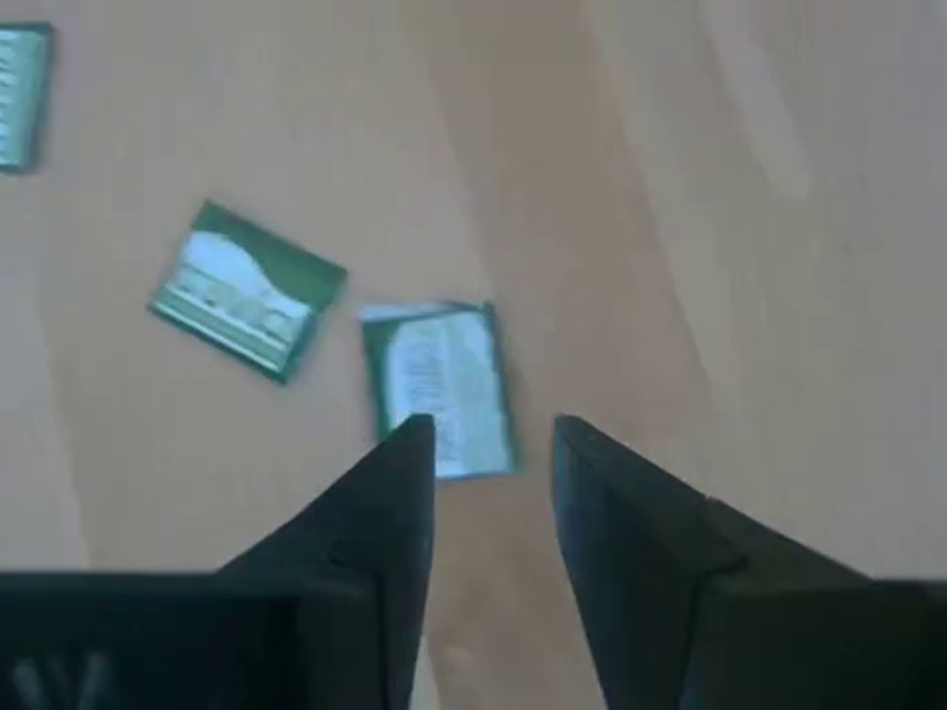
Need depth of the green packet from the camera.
18.3 cm
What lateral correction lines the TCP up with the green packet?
Left: 0.7 cm
